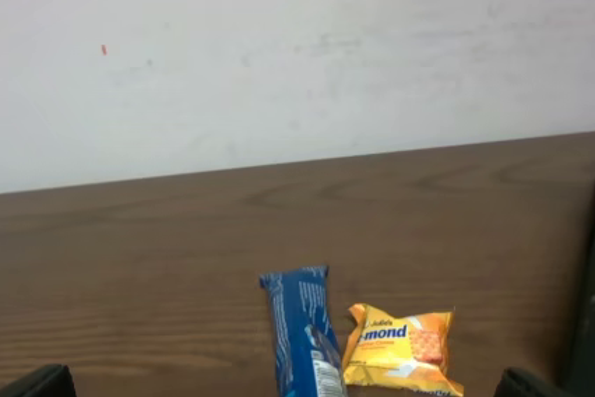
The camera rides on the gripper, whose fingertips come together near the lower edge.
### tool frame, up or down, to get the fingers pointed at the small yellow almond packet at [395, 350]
down

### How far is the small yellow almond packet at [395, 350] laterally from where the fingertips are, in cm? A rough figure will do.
7 centimeters to the right

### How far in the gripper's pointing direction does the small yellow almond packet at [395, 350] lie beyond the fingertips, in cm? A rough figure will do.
15 centimeters

